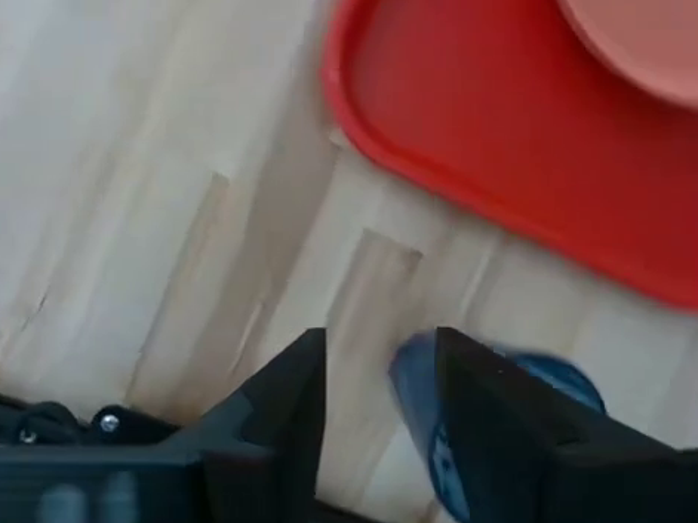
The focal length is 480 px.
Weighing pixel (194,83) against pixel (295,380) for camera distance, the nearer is pixel (295,380).
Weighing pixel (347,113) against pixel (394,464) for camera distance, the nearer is pixel (347,113).
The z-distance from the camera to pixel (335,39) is 0.28 meters.
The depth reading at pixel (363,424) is 0.33 meters.
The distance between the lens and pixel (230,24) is 0.29 meters.
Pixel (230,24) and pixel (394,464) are 0.31 meters apart.
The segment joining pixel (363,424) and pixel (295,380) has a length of 0.27 meters.
